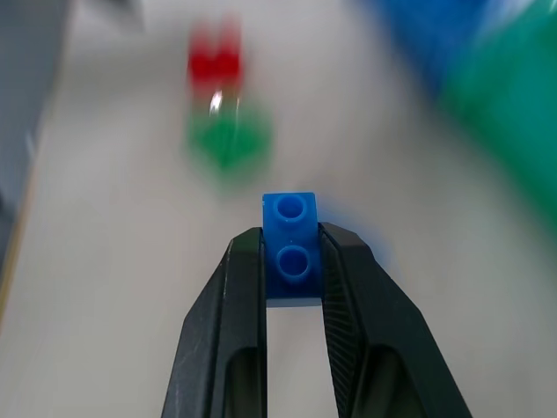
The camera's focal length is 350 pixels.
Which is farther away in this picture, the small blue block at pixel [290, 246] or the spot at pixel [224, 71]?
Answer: the spot at pixel [224, 71]
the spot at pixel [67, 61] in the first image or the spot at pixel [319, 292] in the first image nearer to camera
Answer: the spot at pixel [319, 292] in the first image
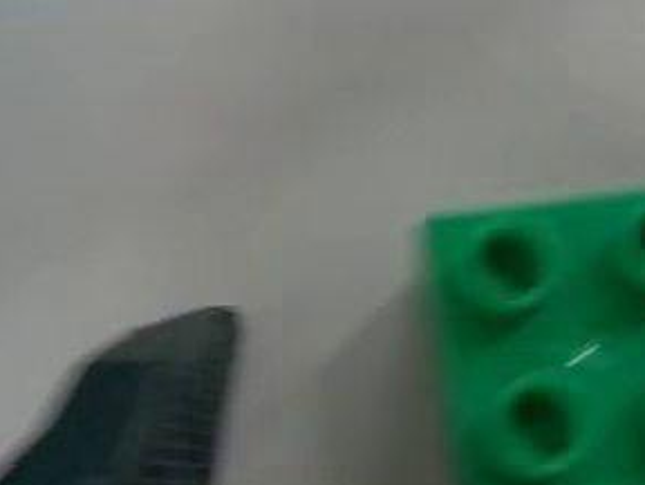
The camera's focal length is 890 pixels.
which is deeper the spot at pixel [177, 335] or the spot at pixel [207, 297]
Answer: the spot at pixel [207, 297]
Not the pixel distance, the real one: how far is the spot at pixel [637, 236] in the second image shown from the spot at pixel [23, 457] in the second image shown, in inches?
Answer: approximately 2.5 inches
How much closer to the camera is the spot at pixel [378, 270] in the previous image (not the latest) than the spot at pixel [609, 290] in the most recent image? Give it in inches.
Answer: 0.8 inches
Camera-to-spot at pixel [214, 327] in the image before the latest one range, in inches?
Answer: approximately 2.4 inches
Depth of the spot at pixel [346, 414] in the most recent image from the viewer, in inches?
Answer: approximately 4.4 inches
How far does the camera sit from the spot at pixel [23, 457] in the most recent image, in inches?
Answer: approximately 2.8 inches
